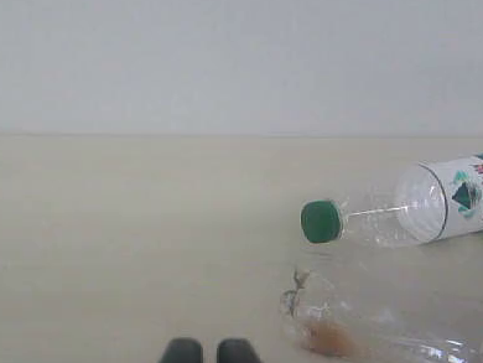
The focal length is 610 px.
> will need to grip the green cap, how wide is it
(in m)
0.029 metres.
